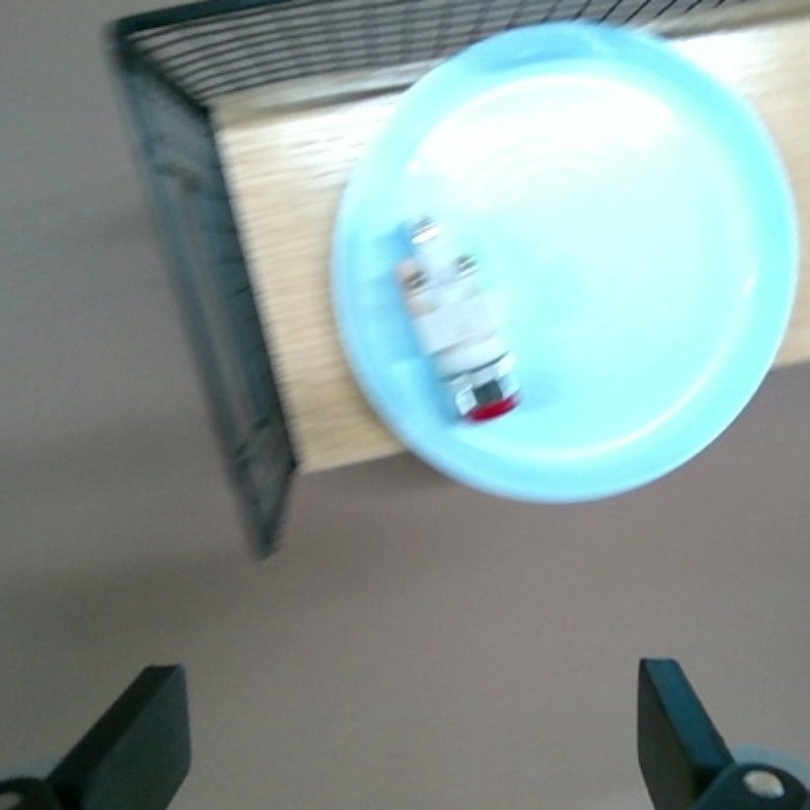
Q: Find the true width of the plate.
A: 0.183 m
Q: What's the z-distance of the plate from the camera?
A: 0.310 m
